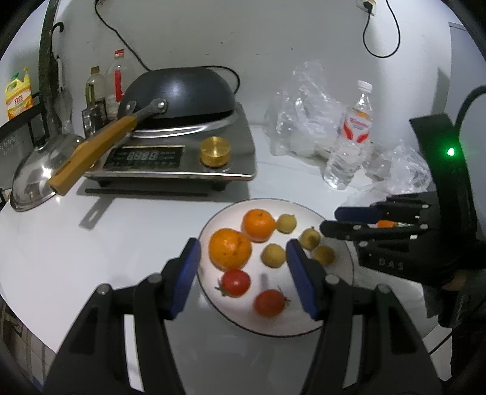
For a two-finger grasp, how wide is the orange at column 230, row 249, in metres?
Approximately 0.042 metres.

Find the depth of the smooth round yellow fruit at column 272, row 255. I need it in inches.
Approximately 7.4 inches.

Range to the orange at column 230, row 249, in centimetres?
Approximately 16.9 centimetres.

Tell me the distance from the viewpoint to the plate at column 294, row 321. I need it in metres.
Approximately 0.139 metres.

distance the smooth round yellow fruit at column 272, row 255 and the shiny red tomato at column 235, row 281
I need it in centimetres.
Approximately 5.1 centimetres.

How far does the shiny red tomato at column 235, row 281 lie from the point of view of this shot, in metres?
Approximately 0.158 metres.

